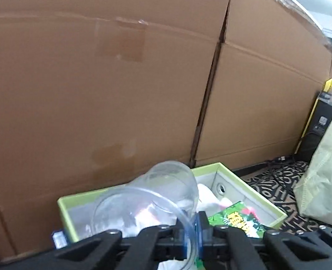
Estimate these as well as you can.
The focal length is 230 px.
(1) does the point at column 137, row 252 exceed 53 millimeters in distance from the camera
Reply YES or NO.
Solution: YES
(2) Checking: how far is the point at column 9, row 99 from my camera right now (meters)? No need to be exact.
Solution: About 0.20 meters
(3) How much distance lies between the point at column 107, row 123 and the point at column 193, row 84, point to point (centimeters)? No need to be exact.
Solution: About 15 centimeters
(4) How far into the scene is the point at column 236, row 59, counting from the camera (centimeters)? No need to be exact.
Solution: About 38 centimeters
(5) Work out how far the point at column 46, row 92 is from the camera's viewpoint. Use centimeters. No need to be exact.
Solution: About 23 centimeters
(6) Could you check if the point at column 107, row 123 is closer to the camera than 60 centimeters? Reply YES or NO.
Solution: YES
